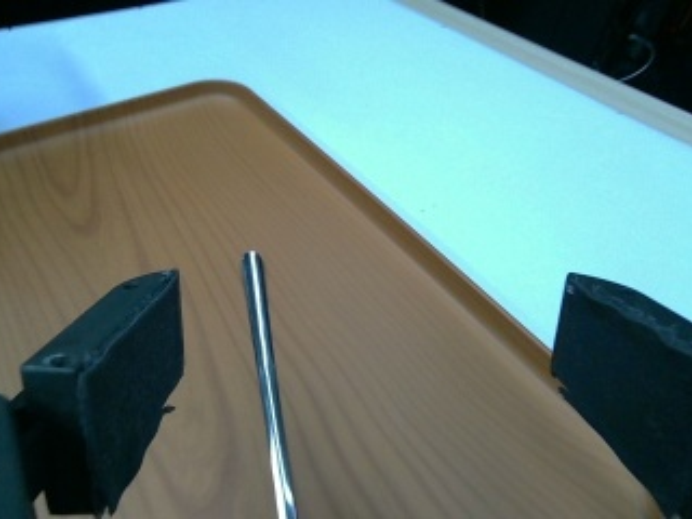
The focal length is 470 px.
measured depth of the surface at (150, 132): 12.8 inches
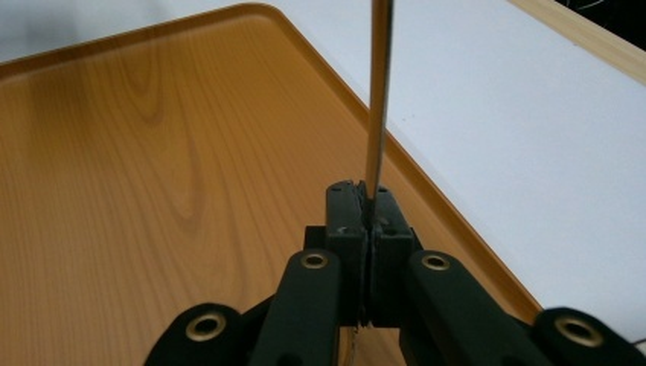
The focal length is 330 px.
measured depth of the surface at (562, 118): 10.5 inches
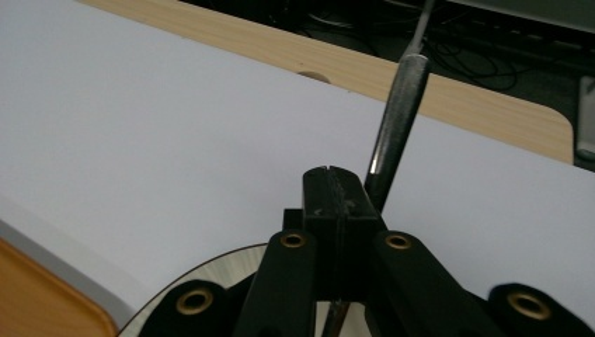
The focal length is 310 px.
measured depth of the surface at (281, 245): 2.8 inches
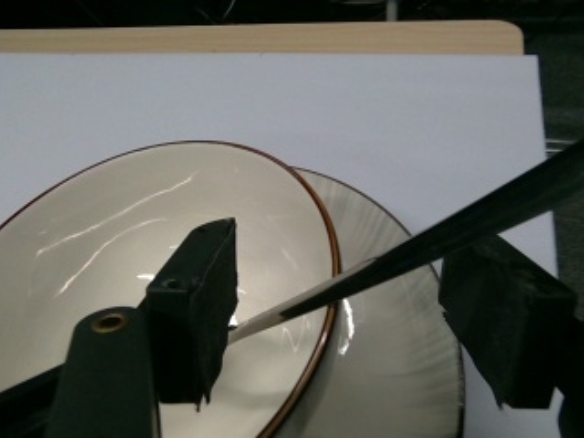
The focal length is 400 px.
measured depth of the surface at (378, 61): 11.4 inches
